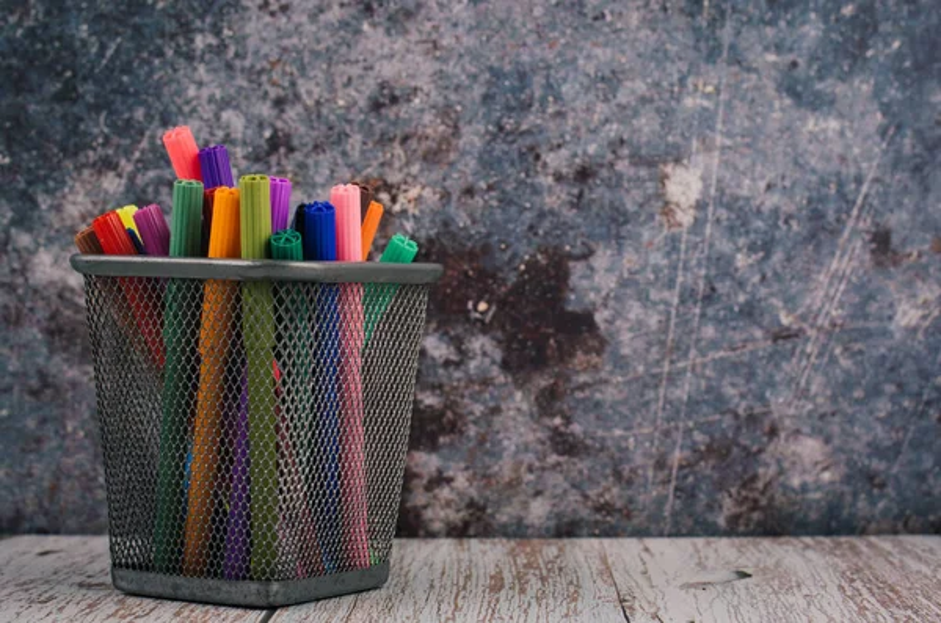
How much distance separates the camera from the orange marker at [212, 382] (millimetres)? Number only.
459
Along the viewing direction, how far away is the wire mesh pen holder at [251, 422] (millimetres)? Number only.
454
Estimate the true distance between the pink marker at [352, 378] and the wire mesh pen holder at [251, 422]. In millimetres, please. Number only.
34
